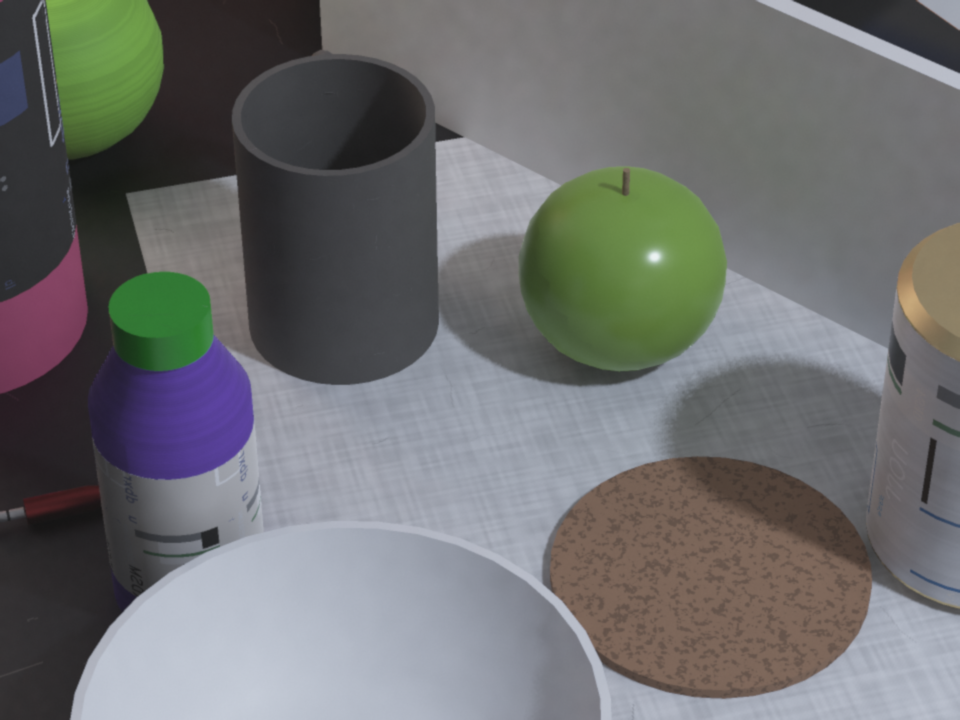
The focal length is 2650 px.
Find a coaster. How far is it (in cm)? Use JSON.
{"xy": [712, 576], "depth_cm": 85.7}
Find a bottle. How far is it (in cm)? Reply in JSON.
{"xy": [170, 434], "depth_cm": 78.6}
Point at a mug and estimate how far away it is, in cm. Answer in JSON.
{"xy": [338, 229], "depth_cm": 88.5}
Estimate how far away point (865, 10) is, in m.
1.082
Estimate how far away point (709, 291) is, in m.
0.906
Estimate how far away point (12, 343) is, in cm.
91.8
